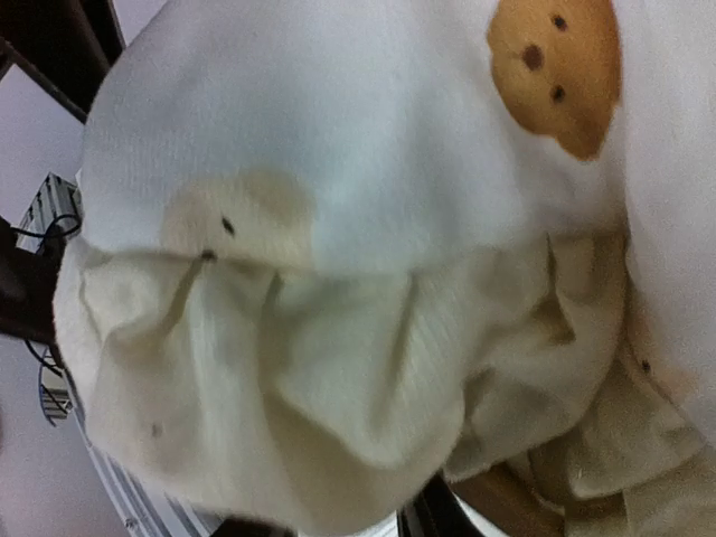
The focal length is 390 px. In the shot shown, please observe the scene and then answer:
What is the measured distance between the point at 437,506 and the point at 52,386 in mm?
447

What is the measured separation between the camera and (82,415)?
29.1 cm

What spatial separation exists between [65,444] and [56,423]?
0.100 ft

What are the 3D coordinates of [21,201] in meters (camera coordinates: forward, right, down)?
(0.431, -0.499, -0.103)

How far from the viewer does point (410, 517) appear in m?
0.066

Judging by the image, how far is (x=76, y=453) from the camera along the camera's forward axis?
28.5 cm

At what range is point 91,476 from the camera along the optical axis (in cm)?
27.0

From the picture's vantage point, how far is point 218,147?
6.6 centimetres

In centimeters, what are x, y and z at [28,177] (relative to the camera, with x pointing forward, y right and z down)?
(41.7, -47.2, -13.5)

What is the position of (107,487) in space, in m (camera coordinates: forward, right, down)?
(0.256, -0.214, 0.193)

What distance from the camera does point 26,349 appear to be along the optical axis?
1.234 feet

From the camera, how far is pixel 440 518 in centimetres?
6.1

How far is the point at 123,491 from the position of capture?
9.78 inches

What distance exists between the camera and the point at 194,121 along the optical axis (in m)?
0.067
